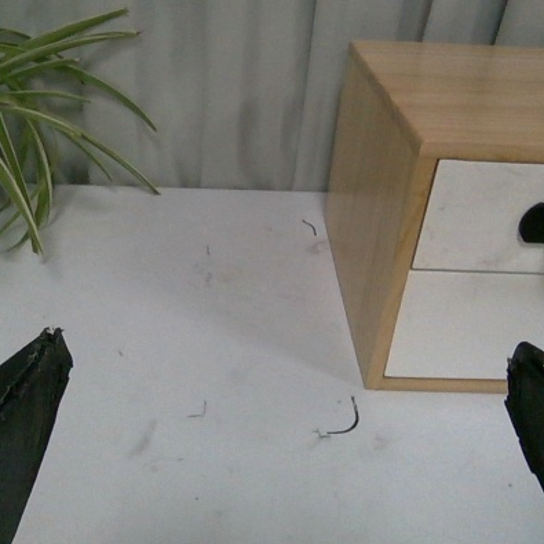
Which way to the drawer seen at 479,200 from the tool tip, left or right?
Pretty sure it's right.
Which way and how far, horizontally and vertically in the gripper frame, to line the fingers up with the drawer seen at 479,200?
It's 14.6 centimeters right and 8.8 centimeters down.
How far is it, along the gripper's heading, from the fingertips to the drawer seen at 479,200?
Approximately 22.1 centimeters.
